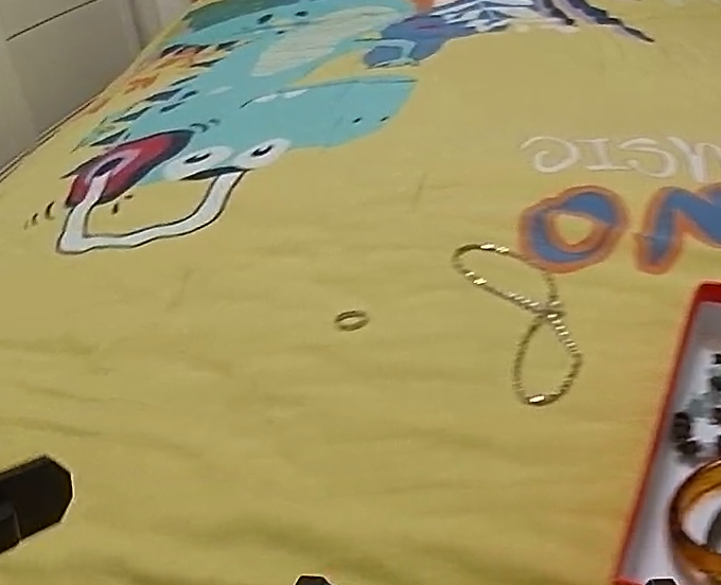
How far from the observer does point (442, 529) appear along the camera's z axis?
291mm

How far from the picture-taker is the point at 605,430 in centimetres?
31.7

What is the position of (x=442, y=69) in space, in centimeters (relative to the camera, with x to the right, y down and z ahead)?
(10.5, -32.3, 90.0)

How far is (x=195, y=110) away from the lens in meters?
0.968

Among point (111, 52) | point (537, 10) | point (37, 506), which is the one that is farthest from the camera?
point (111, 52)

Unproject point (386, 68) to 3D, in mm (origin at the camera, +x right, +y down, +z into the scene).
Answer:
(28, -339, 950)

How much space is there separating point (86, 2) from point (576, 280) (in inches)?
76.69

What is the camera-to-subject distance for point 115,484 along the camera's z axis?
0.371m

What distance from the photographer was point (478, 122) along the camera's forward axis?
0.689 metres

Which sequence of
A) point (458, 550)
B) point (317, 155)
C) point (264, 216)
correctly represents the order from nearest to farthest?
point (458, 550) → point (264, 216) → point (317, 155)

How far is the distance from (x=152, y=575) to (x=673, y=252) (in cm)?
39.4

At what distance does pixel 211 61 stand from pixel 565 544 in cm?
120.7

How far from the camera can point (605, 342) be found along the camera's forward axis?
370 millimetres

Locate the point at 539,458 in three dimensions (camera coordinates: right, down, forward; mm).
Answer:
(89, 83, 312)

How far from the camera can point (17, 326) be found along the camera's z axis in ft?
1.867

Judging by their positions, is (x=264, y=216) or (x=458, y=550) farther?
(x=264, y=216)

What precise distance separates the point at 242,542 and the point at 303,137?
0.524 metres

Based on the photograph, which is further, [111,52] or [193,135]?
[111,52]

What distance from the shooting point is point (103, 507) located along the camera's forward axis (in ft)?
1.173

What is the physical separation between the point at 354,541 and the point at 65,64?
1.868 meters

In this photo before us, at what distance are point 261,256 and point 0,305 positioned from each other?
1.027 feet

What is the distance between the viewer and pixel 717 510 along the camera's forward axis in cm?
26.2

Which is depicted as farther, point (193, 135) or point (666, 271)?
point (193, 135)
